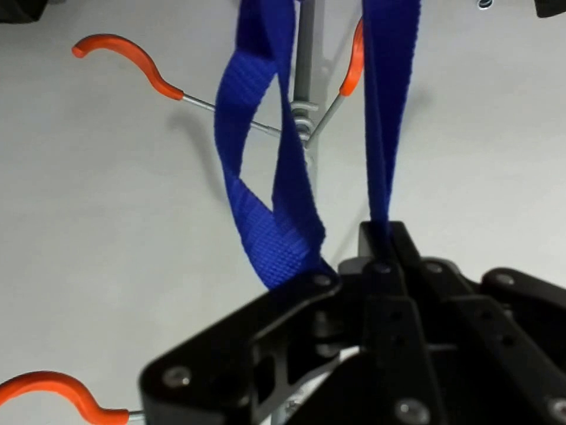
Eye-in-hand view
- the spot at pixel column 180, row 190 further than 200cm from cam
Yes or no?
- No
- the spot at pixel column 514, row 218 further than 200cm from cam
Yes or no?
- No
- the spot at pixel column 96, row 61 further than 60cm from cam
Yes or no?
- Yes
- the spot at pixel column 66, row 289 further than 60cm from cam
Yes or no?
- Yes
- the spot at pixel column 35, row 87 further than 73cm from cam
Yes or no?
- Yes
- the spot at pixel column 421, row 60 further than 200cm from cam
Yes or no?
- No
